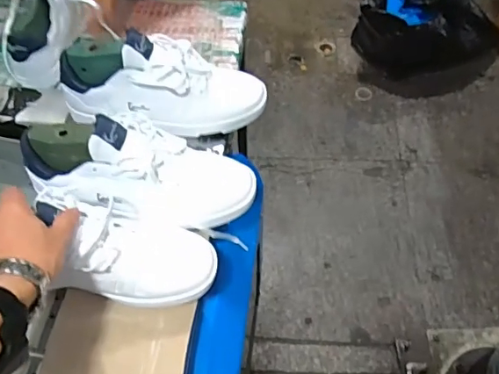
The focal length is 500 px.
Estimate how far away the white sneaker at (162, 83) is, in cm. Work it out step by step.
Edge pixels: (60, 69), (267, 97)
Actual size across the line of sight ≈ 29.6 cm
Apparent size = √((267 − 60)² + (97 − 69)²) = 209 px
Distance from the camera = focal length × actual size / apparent size = 500 × 29.6 / 209 = 70.8 cm
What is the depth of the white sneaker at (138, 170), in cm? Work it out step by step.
Edge pixels: (22, 137), (256, 193)
Actual size across the line of sight ≈ 29.8 cm
Apparent size = √((256 − 22)² + (193 − 137)²) = 241 px
Distance from the camera = focal length × actual size / apparent size = 500 × 29.8 / 241 = 61.8 cm
